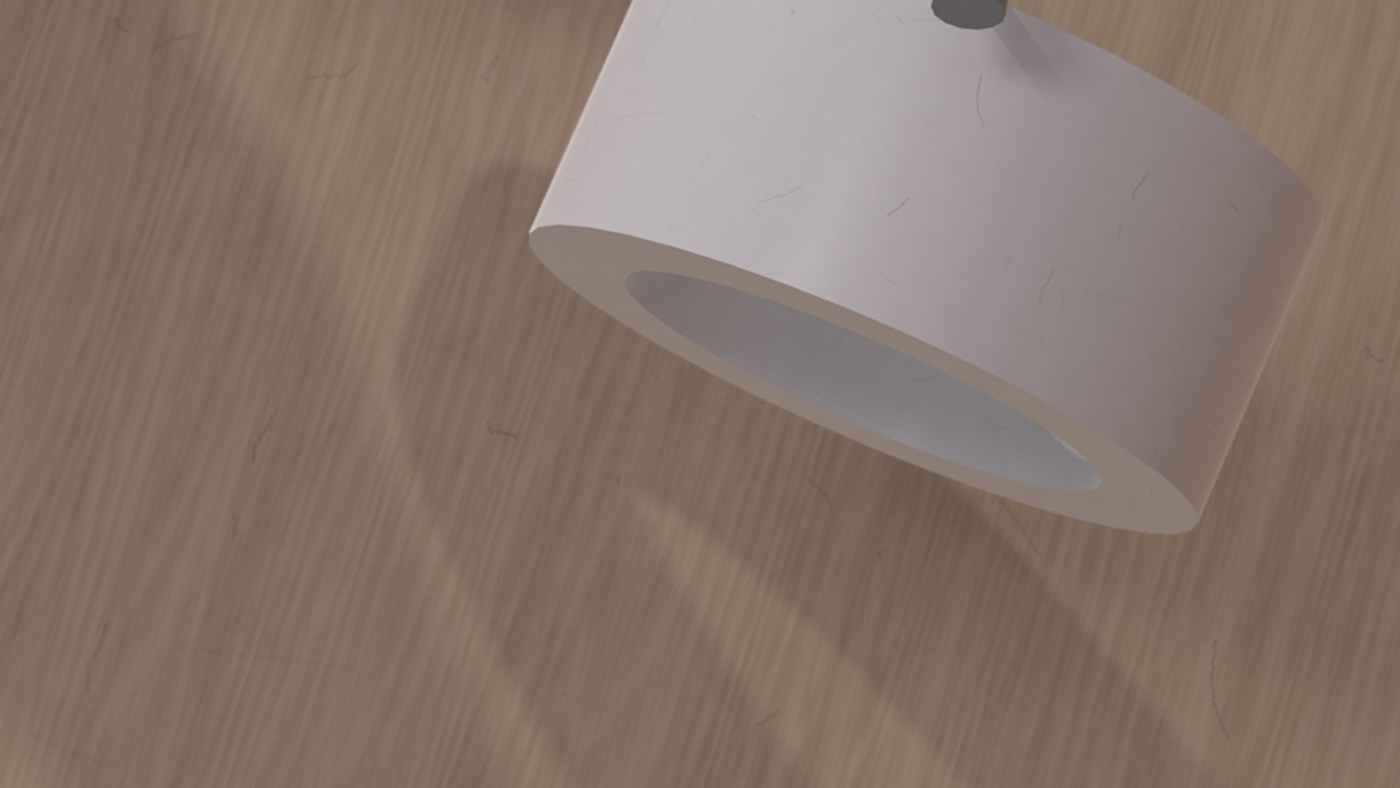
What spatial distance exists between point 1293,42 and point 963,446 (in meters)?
0.14

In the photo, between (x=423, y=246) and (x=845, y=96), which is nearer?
(x=845, y=96)

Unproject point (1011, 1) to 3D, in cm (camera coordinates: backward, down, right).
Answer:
(-99.2, -6.7, 5.3)

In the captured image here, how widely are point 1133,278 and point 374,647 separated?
0.719 ft

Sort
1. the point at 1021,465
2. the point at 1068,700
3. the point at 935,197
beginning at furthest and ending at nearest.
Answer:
1. the point at 1068,700
2. the point at 1021,465
3. the point at 935,197

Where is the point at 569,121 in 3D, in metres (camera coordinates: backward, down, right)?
(-0.997, -0.047, -0.023)

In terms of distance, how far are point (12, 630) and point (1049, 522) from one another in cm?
17.8

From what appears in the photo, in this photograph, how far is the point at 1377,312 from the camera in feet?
3.19

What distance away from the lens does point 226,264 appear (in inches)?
39.33

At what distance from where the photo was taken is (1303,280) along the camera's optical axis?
976 millimetres

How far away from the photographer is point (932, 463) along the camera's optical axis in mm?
889

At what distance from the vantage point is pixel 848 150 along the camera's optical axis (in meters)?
0.80

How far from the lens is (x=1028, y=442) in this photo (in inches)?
34.38

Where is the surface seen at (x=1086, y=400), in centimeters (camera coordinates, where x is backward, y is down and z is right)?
(-80.2, 0.1, 5.4)

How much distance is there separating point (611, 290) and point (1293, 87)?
171 millimetres

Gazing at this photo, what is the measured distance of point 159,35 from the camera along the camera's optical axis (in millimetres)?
1009

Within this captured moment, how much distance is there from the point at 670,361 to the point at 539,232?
0.15 meters

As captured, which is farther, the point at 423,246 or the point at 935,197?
the point at 423,246

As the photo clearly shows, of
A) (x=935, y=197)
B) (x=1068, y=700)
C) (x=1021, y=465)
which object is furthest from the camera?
(x=1068, y=700)

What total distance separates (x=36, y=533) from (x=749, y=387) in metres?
0.16

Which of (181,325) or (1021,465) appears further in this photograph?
(181,325)

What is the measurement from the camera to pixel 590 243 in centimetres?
83.0

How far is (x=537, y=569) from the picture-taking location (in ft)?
3.22
